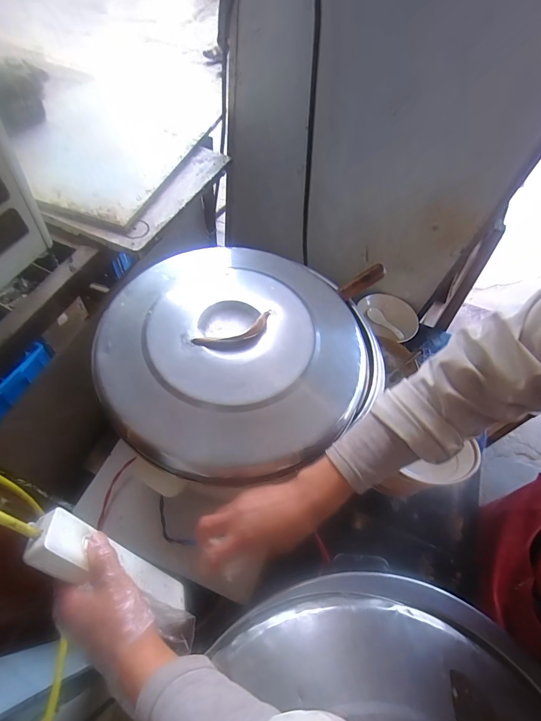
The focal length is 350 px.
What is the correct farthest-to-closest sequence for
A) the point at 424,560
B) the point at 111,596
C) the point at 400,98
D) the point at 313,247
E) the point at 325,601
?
the point at 313,247 > the point at 400,98 > the point at 424,560 > the point at 325,601 > the point at 111,596

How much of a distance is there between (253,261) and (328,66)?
0.332 metres

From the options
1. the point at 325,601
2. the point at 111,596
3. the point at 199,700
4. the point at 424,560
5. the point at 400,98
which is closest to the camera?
the point at 199,700

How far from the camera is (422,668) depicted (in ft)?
0.995

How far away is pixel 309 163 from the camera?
0.831 meters

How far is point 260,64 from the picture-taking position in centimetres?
84.8

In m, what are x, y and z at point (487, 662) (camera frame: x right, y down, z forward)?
(0.218, 0.306, 0.318)

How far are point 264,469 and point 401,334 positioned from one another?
60.8 centimetres

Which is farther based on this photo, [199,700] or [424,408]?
[424,408]

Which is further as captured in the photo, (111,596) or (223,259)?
(223,259)

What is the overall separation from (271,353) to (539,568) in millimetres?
404

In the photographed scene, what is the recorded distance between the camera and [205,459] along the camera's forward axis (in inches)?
17.24

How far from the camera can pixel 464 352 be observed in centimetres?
35.8

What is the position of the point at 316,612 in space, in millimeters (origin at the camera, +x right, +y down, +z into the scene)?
(49, 268, 332)

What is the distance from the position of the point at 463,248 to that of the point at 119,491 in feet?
2.987

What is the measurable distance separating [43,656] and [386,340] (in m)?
0.902

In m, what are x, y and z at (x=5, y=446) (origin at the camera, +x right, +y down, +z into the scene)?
(-0.449, 0.149, 0.551)

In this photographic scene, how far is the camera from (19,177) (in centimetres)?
56.1

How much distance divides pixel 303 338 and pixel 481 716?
45.1 cm

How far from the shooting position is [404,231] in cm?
84.7

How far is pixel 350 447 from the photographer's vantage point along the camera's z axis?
1.257ft

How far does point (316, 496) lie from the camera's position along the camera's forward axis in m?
0.369

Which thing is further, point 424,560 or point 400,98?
point 400,98
